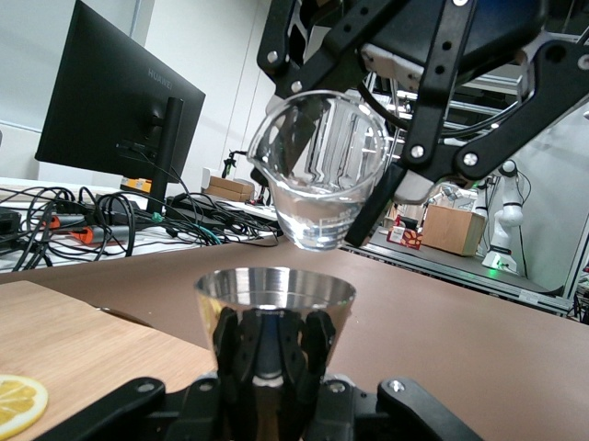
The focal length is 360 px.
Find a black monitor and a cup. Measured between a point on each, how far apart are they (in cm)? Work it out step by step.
Black monitor: pixel (123, 114), depth ≈ 84.6 cm
Cup: pixel (317, 149), depth ≈ 19.5 cm
Difference across the image ≈ 48.2 cm
Depth difference = 84.6 − 19.5 = 65.1 cm
Distance = √(difference across the image² + depth difference²) = √(48.2² + 65.1²) = 81.0 cm
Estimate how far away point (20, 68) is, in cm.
203.6
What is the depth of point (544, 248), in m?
2.095
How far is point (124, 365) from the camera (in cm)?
27.1
